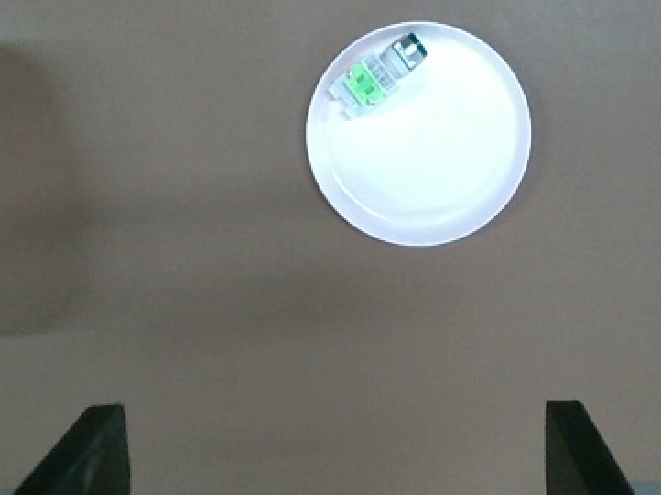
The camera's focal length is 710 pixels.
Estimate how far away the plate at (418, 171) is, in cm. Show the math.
Physical span ≈ 18.5 cm
Edges: (306, 133), (530, 133)
Span in the image = 530 - 306 = 224 px
Distance = focal length · physical span / span in the image = 710 · 18.5 / 224 = 58.6 cm
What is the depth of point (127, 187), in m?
0.612
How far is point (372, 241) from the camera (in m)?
0.608
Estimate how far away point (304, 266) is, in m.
0.613
